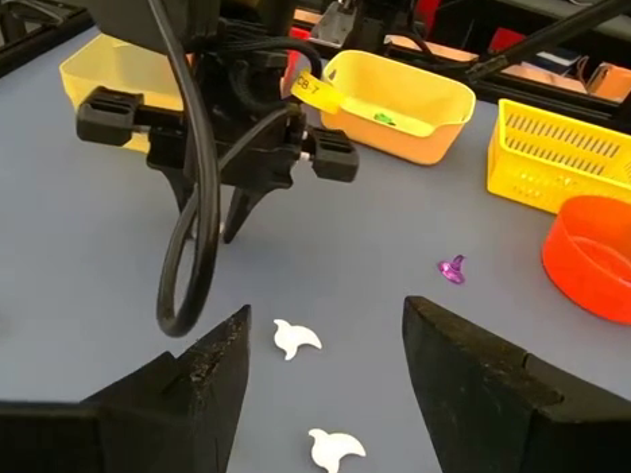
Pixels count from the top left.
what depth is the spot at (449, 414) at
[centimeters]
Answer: About 8cm.
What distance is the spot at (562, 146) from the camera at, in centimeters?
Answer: About 50cm.
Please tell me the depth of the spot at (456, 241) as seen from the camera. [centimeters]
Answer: About 39cm.
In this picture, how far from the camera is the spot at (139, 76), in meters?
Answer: About 0.46m.
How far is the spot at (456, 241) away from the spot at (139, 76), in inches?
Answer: About 14in.
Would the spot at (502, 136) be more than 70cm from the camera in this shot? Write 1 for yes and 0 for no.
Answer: 0
